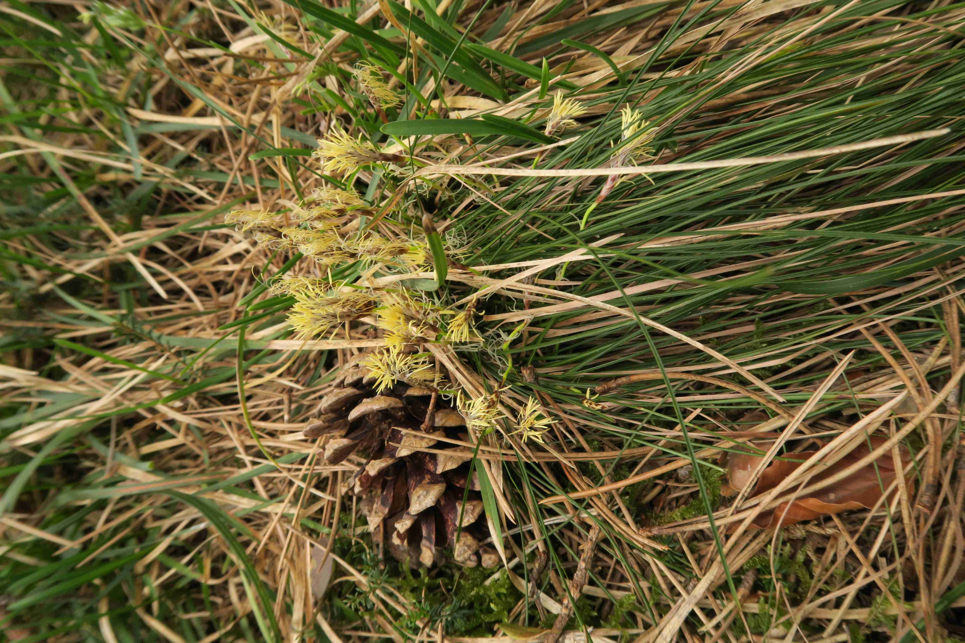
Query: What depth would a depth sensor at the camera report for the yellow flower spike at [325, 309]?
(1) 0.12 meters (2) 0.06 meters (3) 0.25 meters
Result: (1) 0.12 meters
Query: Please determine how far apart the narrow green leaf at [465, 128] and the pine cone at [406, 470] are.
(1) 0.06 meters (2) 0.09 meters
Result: (2) 0.09 meters
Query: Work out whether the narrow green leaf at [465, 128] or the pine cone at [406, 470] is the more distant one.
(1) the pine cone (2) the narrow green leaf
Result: (1) the pine cone
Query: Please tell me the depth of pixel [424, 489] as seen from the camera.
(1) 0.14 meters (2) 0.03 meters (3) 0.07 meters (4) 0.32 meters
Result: (1) 0.14 meters
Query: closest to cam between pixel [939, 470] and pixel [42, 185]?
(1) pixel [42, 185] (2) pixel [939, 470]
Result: (2) pixel [939, 470]
